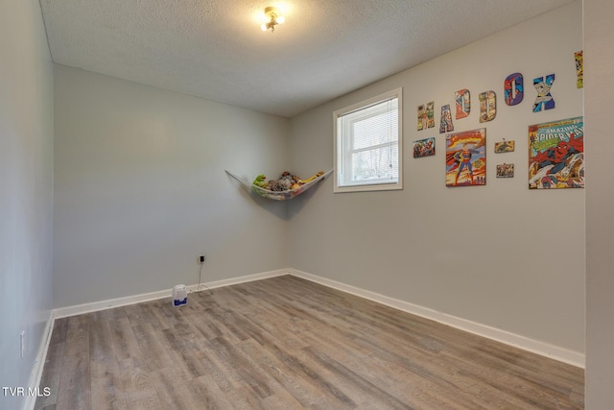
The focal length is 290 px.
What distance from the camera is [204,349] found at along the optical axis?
2.18m

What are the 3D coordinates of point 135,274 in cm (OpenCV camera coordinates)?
(-194, 78, 324)

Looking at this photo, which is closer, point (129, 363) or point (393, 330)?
point (129, 363)

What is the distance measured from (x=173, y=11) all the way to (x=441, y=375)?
3.10 metres

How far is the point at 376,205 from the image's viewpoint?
3260 mm

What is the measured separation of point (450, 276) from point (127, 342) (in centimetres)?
280

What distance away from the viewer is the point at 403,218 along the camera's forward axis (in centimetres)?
298

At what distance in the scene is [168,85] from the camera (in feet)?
11.0

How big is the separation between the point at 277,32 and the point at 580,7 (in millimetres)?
2118

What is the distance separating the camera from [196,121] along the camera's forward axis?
12.1ft

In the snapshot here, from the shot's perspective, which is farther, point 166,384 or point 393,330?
point 393,330

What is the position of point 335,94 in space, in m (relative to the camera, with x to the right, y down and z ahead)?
(0.36, -1.41, 3.64)

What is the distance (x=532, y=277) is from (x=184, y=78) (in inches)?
147

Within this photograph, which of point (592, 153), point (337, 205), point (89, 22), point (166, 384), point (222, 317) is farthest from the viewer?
point (337, 205)

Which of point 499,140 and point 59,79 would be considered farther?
point 59,79

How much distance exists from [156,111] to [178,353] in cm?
269

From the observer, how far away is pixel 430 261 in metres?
2.75

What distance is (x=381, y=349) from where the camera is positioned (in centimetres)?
216

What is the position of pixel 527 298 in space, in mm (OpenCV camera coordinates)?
(1661, 702, 2158)

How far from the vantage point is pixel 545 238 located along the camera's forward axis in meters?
2.08

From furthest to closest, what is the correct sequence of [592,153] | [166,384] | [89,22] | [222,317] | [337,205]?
[337,205] > [222,317] > [89,22] > [166,384] > [592,153]

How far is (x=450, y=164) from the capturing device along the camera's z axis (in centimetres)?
260

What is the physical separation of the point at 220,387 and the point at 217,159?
9.26ft
